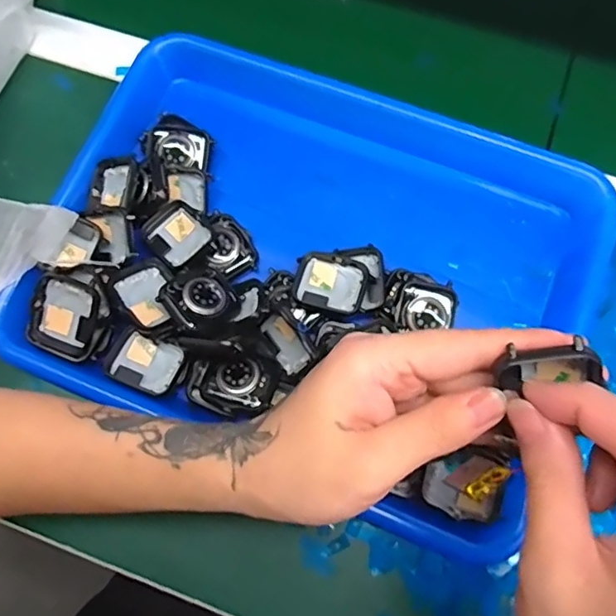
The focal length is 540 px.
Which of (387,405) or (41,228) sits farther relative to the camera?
(41,228)

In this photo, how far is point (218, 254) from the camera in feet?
1.12

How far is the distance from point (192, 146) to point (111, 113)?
59 millimetres

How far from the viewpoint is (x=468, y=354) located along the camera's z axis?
0.20 metres

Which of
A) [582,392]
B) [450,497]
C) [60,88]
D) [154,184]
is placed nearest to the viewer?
[582,392]

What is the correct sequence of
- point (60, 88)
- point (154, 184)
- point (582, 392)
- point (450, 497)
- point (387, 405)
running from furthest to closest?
point (60, 88), point (154, 184), point (450, 497), point (387, 405), point (582, 392)

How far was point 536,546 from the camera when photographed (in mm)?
182

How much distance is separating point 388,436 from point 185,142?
246 millimetres

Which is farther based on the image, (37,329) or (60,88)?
(60,88)

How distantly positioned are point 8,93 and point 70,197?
0.12 m

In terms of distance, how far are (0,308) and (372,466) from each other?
248 millimetres

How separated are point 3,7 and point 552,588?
46.8 cm

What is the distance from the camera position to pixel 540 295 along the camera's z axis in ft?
1.14

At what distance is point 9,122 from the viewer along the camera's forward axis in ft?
1.26

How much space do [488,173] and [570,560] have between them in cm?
25.1

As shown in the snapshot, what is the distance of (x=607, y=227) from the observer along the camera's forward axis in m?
0.33

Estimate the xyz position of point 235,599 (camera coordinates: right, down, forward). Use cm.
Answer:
(-4.1, 16.3, 29.6)

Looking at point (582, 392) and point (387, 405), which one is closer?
point (582, 392)

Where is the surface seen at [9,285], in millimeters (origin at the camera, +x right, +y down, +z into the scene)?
(-181, -14, 321)

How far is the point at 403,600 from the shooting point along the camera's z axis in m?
0.30

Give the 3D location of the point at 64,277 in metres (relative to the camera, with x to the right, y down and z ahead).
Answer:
(-0.142, -0.017, 0.308)

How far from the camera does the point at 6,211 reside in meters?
0.30

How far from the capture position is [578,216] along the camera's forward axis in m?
0.34
